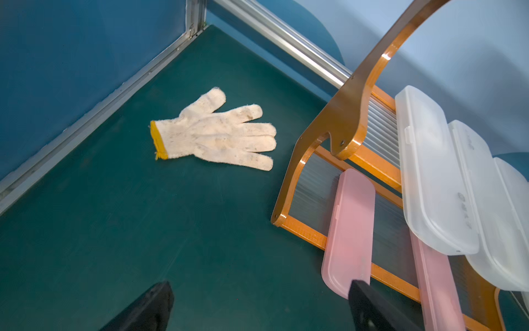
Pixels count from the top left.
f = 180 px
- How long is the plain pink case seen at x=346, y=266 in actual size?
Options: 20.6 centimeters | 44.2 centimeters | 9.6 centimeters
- 20.6 centimeters
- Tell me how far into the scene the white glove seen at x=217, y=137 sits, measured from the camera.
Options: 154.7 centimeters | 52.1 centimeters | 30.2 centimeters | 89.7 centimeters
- 30.2 centimeters
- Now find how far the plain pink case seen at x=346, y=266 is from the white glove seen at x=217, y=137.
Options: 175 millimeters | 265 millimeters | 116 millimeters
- 265 millimeters
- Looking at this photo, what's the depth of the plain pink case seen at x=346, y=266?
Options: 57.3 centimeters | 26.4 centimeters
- 26.4 centimeters
